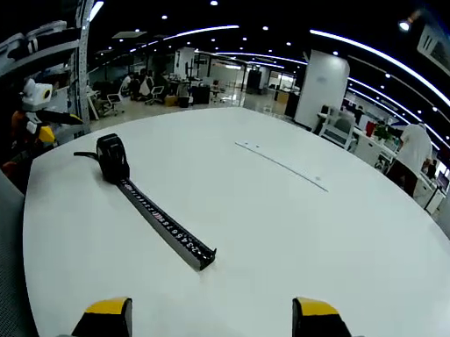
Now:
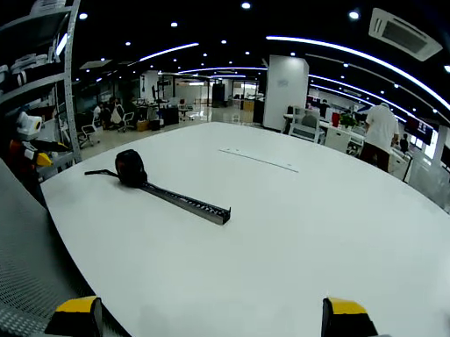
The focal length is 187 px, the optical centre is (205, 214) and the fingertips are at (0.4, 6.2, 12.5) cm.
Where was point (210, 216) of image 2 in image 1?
[186, 253]
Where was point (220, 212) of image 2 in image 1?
[200, 252]
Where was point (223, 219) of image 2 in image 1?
[201, 262]
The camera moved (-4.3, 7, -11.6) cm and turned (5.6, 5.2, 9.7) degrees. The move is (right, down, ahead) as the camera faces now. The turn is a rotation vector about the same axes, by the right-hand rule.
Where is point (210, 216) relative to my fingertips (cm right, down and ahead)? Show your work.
Match in image 1: (186, 253)
Lens distortion: small
Corrected for the turn = (186, 253) rotated by (-5.6, -5.2, -9.7) degrees = (177, 277)
Disparity in y = 277 - 216 = 61 px
Pixels from centre = 277 - 214 = 63 px
Depth = (focal length * move down - pixels from centre * move ahead) / disparity = (187 * 7 - 63 * (-11.6)) / 61 = (1309 - (-730.8)) / 61 = 2039.8 / 61 = 33.4 cm
Right of the camera = (x - centre x) * depth / focal length = (210 - 205) * 33.4 / 187 = 0.9 cm
Down from the camera = (y - centre y) * depth / focal length = (216 - 214) * 33.4 / 187 = 0.4 cm
Offset = (right, down, depth) - fingertips = (0.9, 0.4, 33.4) - (0.4, 6.2, 12.5) = (0.5, -5.8, 20.9) cm
Between the fingers? no
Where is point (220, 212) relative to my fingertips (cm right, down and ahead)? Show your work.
Match in image 1: (200, 252)
Lens distortion: small
Corrected for the turn = (200, 252) rotated by (-5.6, -5.2, -9.7) degrees = (191, 273)
Disparity in y = 273 - 212 = 61 px
Pixels from centre = 273 - 214 = 59 px
Depth = (focal length * move down - pixels from centre * move ahead) / disparity = (187 * 7 - 59 * (-11.6)) / 61 = (1309 - (-684.4)) / 61 = 1993.4 / 61 = 32.7 cm
Right of the camera ≈ 2.7 cm
Down from the camera ≈ -0.2 cm
Offset = (right, down, depth) - fingertips = (2.7, -0.2, 32.7) - (0.4, 6.2, 12.5) = (2.3, -6.4, 20.2) cm
Between the fingers? no
